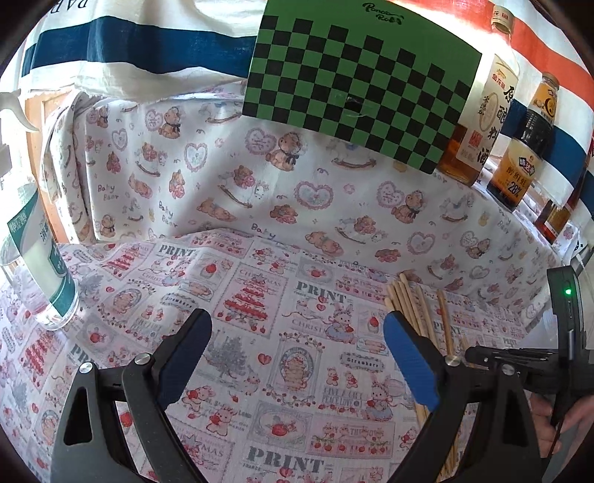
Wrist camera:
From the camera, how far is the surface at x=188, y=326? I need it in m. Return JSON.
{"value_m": 0.087}
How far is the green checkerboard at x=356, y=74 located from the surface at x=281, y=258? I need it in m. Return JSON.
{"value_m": 0.197}
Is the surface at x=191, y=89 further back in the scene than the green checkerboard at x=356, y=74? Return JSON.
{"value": true}
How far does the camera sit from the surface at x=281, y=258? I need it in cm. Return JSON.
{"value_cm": 25.4}
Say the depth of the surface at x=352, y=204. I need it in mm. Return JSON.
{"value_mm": 212}
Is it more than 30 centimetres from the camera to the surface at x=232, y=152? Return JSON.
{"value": false}
